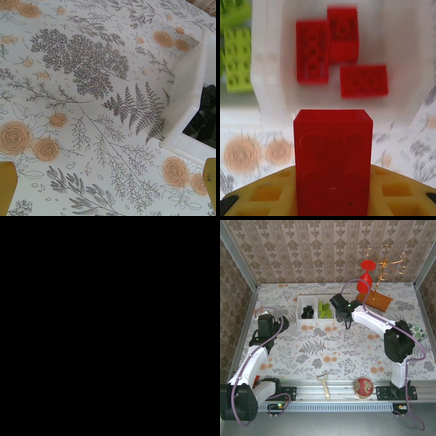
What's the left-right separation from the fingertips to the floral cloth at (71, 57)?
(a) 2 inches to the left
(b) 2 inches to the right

a

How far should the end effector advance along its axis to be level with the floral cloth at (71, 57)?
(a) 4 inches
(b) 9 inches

b

